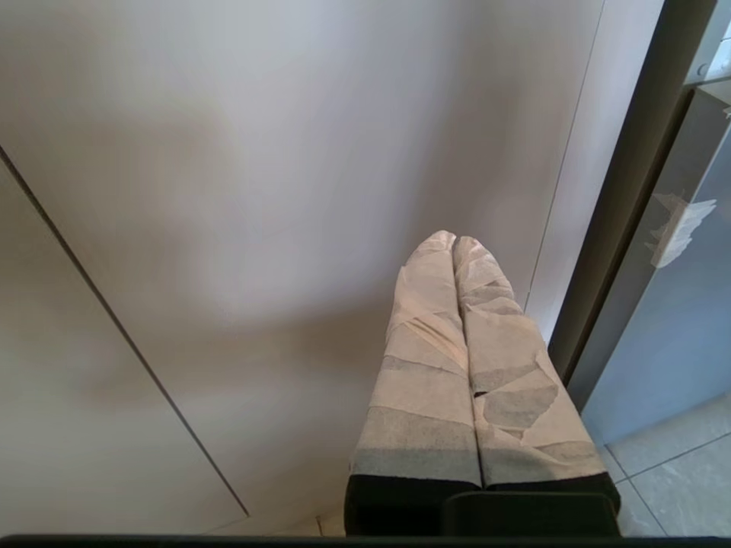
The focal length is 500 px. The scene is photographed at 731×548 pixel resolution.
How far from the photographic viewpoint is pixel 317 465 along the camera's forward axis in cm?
82.3

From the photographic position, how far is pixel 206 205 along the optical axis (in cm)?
40.9

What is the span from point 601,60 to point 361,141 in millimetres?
236

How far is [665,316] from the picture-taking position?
0.668m

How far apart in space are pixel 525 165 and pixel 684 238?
21.5 centimetres

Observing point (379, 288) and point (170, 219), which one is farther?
point (379, 288)

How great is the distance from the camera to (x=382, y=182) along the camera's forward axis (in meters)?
0.452

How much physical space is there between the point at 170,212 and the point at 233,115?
0.095m

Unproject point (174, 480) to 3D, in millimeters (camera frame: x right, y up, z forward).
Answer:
(-258, -281, 695)

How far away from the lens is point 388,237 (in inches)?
19.79

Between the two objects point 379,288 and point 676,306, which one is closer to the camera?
point 379,288

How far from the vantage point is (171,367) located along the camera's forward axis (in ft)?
1.738

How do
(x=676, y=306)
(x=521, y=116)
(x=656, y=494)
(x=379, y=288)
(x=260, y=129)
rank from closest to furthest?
(x=260, y=129), (x=521, y=116), (x=379, y=288), (x=676, y=306), (x=656, y=494)

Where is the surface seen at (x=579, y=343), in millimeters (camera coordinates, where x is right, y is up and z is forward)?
(342, -111, 770)

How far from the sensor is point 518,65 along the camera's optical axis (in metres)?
0.413

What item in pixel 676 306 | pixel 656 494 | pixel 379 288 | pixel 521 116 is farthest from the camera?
pixel 656 494

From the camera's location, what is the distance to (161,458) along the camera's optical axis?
647 mm

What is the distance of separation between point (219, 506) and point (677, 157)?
807 mm

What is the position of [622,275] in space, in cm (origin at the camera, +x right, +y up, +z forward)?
(33.9, -0.2, 63.2)

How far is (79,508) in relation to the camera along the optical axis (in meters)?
0.661

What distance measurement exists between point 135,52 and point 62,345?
275mm

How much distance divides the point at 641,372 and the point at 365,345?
19.62 inches

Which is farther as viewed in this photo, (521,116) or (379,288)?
(379,288)
